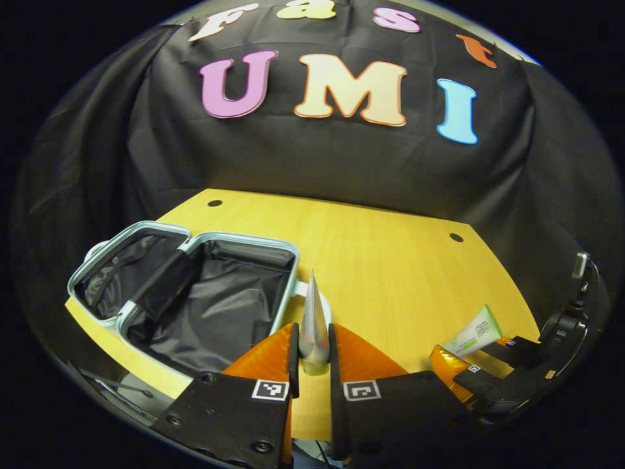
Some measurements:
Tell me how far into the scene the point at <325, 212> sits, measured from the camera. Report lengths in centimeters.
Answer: Around 65.9cm.
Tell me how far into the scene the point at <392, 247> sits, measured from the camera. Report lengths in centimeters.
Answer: Around 51.6cm.
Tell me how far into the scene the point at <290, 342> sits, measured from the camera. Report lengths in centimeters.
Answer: Around 10.5cm.
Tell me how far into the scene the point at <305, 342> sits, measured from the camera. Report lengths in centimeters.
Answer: Around 9.8cm.
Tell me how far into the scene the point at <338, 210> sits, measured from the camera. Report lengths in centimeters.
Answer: Around 67.4cm.
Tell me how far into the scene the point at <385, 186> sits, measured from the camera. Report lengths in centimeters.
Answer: Around 65.9cm.
